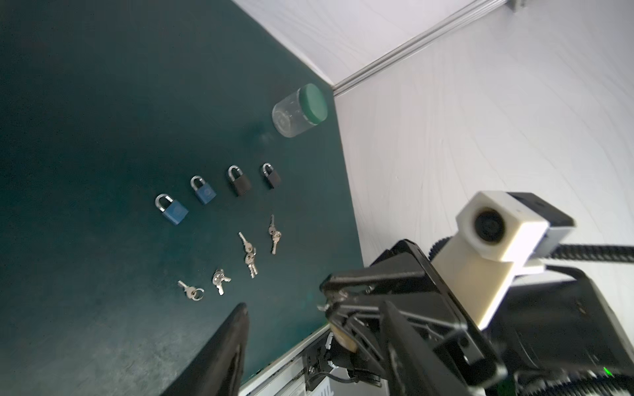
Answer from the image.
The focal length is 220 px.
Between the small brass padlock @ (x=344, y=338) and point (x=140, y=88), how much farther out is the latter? 17.9 cm.
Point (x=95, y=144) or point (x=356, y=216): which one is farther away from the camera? Point (x=356, y=216).
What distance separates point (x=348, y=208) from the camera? 75.0 cm.
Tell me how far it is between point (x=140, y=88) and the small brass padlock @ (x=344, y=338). 39.2 cm.
